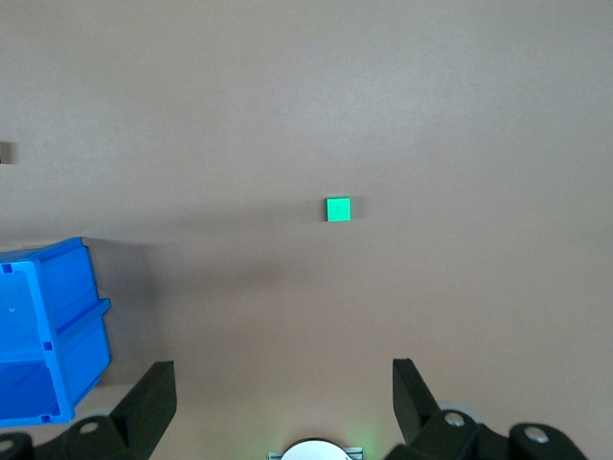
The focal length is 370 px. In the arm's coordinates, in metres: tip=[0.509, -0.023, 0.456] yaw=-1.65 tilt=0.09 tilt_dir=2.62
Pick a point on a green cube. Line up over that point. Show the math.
Green cube: at (338, 208)
Going straight down, the gripper lands at: (310, 212)
Gap right in the picture ≈ 0.043 m
Gap up in the picture ≈ 0.009 m
Picture right, in the arm's axes = (cos(yaw), sin(yaw)) = (cos(-1.65), sin(-1.65)) = (-0.079, -0.997)
Picture up, in the arm's axes = (-sin(yaw), cos(yaw)) = (0.997, -0.079)
Move = gap right × picture right + gap up × picture up = 0.043 × (-0.079, -0.997) + 0.009 × (0.997, -0.079) = (0.006, -0.044) m
New position = tip + move = (0.509, -0.023) + (0.006, -0.044) = (0.515, -0.067) m
Length of the move = √(0.006² + (-0.044)²) = 0.044 m
Already lined up (within 0.02 m)? 0.044 ≥ 0.02, so no
